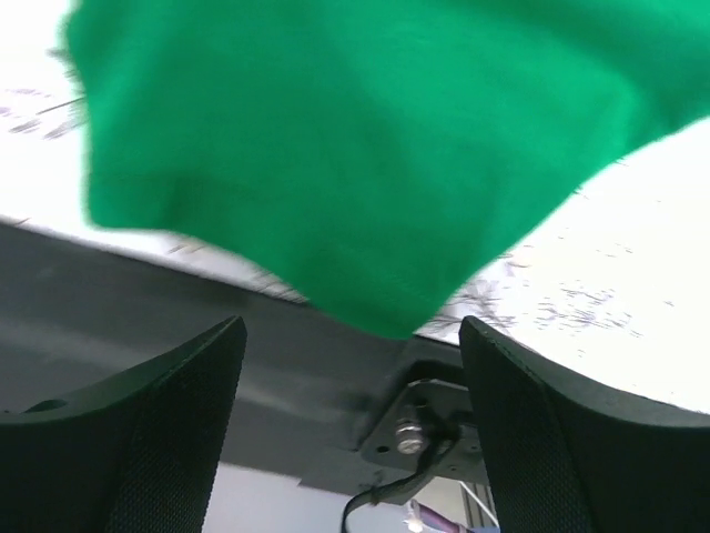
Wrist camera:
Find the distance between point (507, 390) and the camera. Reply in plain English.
By my estimate, point (507, 390) is 10.3 cm from the camera.
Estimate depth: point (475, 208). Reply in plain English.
Point (475, 208) appears at a camera distance of 12.7 cm.
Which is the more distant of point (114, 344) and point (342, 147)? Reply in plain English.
Comparing point (114, 344) with point (342, 147), the object at greater depth is point (114, 344).
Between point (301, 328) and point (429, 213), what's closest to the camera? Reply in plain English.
Of point (301, 328) and point (429, 213), nearest the camera position is point (429, 213).
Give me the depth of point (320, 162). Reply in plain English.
In this image, the depth of point (320, 162) is roughly 11.9 cm.
